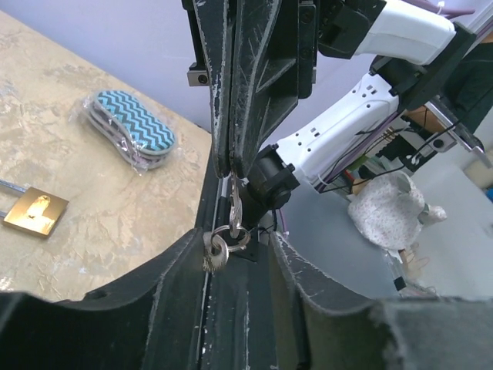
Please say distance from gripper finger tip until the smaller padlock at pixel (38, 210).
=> 31.0 centimeters
